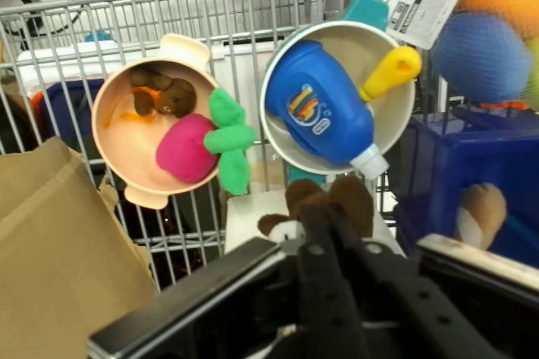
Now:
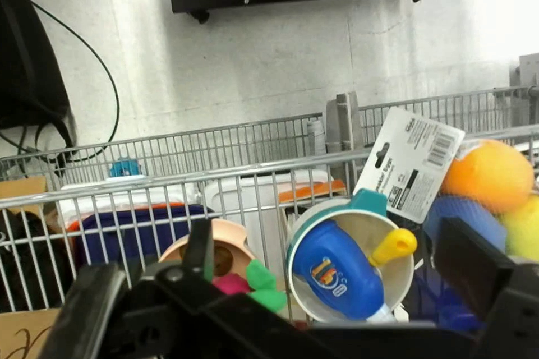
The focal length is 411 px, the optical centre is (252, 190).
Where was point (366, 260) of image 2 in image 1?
[357, 93]
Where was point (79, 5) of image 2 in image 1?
out of view
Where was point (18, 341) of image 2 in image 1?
out of view
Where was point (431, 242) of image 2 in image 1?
[438, 79]
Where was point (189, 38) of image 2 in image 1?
out of view
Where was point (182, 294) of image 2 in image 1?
on the gripper
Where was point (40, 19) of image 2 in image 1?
out of view
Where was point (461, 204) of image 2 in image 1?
[482, 20]
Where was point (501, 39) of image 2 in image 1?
out of view
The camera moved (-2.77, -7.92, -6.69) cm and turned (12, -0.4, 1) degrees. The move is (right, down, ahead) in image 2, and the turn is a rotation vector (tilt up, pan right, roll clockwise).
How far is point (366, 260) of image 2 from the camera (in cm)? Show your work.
Match in image 1: (357, 93)
Lens distortion: small
With the camera's turn undone = (357, 93) rotated by (-12, 0.4, -1) degrees = (356, 179)
Shift in y = 179 − 260 = -81 px
Pixels from centre = 179 − 190 = -11 px
Depth = (focal length × move down − pixels from centre × move ahead) / shift = (411 × (-7.92) − (-11) × (-6.69)) / (-81) = (-3255.12 − 73.59) / (-81) = -3328.71 / (-81) = 41.1 cm
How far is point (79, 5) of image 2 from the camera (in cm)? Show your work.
Match in image 1: out of view, so can't triangulate
Depth by eye ≈ 107.5 cm
